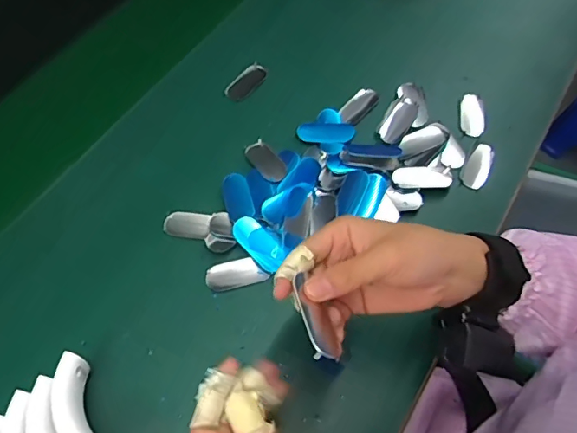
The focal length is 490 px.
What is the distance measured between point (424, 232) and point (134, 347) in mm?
252

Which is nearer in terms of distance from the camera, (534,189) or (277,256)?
(277,256)

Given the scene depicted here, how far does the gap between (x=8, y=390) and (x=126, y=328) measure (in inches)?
3.66

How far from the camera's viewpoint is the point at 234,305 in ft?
1.403

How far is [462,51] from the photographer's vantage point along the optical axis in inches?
22.19

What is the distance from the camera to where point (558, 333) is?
14.38 inches

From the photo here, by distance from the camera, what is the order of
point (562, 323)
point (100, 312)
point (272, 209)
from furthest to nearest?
point (272, 209), point (100, 312), point (562, 323)

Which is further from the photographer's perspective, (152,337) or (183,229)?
(183,229)

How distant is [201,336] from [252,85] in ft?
0.933

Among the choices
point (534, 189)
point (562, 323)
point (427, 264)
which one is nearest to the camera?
point (427, 264)

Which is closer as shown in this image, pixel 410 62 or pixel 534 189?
pixel 410 62

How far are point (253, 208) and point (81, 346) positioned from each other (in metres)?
0.187

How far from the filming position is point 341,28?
604mm

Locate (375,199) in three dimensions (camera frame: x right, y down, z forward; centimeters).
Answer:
(8.3, -1.6, 46.8)

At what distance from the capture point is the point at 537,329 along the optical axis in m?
0.371

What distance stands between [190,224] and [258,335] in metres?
0.122

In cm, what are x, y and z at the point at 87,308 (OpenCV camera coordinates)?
(-16.6, 7.6, 40.5)

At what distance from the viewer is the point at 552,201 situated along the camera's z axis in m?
0.710

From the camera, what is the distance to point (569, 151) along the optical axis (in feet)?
4.339

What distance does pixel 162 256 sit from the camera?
43.9 cm

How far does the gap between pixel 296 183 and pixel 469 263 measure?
0.610 ft

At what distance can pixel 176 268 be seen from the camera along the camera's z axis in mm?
434

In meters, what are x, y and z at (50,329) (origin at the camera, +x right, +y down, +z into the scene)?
(-0.189, 0.090, 0.388)
